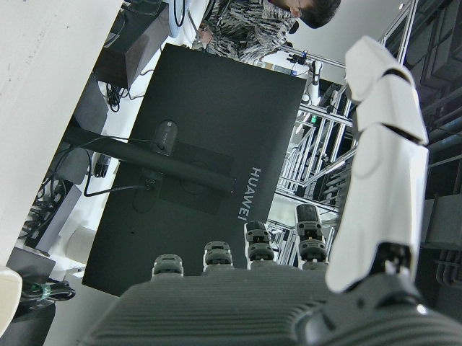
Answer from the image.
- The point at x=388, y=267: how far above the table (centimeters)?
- The point at x=388, y=267 is 31.3 centimeters above the table.
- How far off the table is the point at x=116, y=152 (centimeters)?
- Measured up from the table, the point at x=116, y=152 is at 4.4 centimeters.
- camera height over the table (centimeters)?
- The lens's height over the table is 27.9 centimeters.
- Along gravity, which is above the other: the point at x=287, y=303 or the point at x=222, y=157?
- Of the point at x=287, y=303 and the point at x=222, y=157, the point at x=287, y=303 is higher.
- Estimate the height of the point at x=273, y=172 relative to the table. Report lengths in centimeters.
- The point at x=273, y=172 is 31.9 centimeters above the table.
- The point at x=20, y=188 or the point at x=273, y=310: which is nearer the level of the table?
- The one that's lower is the point at x=20, y=188.
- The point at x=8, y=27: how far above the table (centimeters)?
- Relative to the table, the height of the point at x=8, y=27 is 0.0 centimeters.
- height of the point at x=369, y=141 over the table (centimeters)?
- Measured up from the table, the point at x=369, y=141 is at 30.5 centimeters.
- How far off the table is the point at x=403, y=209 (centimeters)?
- Relative to the table, the height of the point at x=403, y=209 is 31.3 centimeters.
